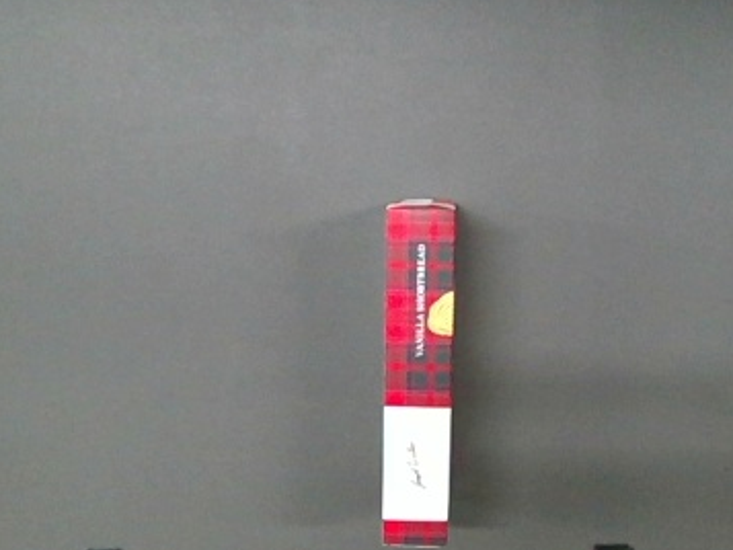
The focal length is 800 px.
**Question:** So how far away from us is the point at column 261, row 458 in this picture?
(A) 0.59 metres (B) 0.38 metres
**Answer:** A

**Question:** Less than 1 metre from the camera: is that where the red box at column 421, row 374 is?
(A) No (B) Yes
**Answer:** B

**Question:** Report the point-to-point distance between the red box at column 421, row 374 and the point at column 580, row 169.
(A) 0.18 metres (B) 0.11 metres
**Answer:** A

